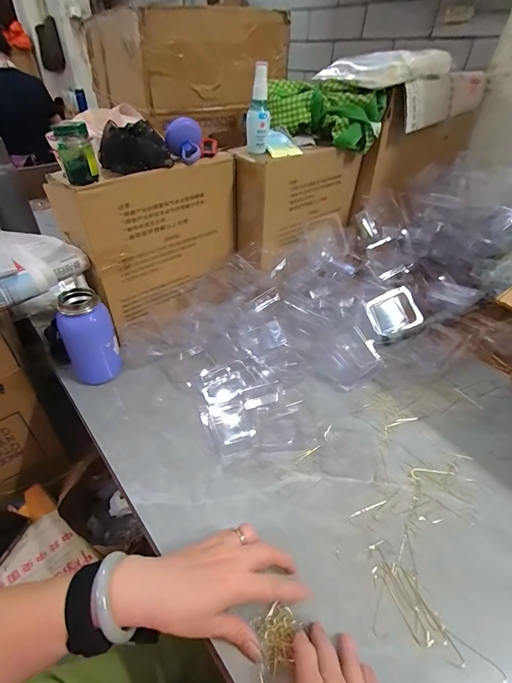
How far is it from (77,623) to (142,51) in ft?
2.84

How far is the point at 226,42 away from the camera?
0.72 meters

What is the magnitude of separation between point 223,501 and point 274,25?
0.89 meters

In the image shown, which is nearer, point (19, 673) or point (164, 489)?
point (19, 673)

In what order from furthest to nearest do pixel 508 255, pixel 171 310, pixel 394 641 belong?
pixel 508 255
pixel 171 310
pixel 394 641

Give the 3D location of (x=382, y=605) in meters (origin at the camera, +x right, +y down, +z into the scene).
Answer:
(0.123, 0.261, 0.335)

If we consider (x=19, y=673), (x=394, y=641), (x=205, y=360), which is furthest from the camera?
(x=205, y=360)

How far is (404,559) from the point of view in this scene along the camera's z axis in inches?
14.51

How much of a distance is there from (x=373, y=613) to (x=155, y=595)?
0.21 m

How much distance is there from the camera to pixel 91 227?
520mm

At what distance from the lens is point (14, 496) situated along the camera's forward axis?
70.5cm

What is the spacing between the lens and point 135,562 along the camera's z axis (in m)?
0.29

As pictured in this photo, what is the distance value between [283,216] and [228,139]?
28.4cm

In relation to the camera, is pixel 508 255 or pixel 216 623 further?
pixel 508 255

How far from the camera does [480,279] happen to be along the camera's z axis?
801mm

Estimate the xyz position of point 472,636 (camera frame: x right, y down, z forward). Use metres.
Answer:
(0.200, 0.275, 0.320)

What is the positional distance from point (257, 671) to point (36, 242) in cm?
66.3

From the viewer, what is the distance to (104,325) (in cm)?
51.1

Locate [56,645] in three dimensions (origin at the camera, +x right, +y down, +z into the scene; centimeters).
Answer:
(-16.4, 24.9, 26.1)

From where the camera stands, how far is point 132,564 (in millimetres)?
291

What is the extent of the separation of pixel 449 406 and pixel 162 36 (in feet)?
2.69

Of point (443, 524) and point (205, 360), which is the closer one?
point (443, 524)

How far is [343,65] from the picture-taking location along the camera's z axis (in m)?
0.66
